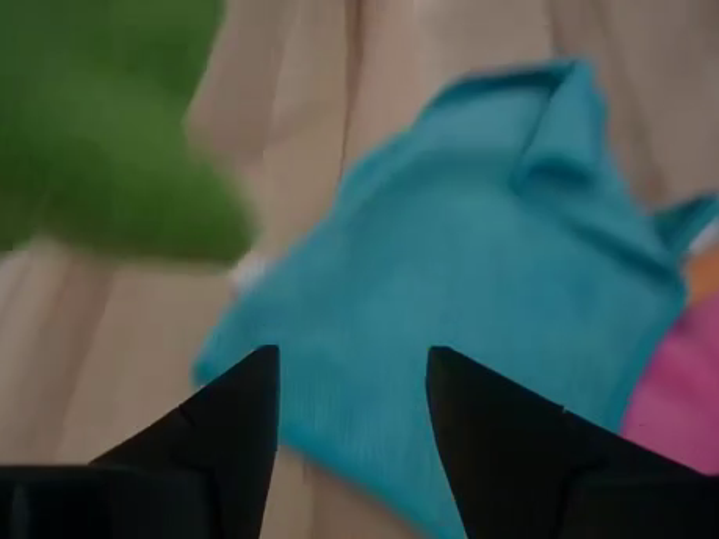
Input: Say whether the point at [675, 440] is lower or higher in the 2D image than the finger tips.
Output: lower
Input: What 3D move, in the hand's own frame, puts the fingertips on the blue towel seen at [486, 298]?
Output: right 65 mm; down 27 mm; forward 115 mm
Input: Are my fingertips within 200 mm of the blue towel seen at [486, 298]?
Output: yes
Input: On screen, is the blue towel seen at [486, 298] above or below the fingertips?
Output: above
